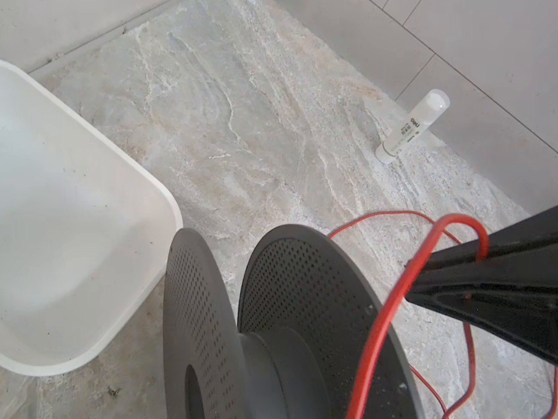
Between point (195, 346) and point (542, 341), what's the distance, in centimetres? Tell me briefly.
The vector from point (195, 346) to point (542, 341) has a length of 15.4 cm.
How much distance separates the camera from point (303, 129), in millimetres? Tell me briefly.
Looking through the camera, point (303, 129) is about 477 mm away.
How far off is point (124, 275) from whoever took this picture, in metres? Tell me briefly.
Along the camera's viewing axis, point (124, 275) is 0.302 m out.
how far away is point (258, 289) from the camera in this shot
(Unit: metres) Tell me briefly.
The range from the camera to point (258, 289) is 0.242 m.
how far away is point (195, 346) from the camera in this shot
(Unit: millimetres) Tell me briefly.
Point (195, 346) lies at roughly 161 mm from the camera.
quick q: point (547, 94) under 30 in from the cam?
Yes.
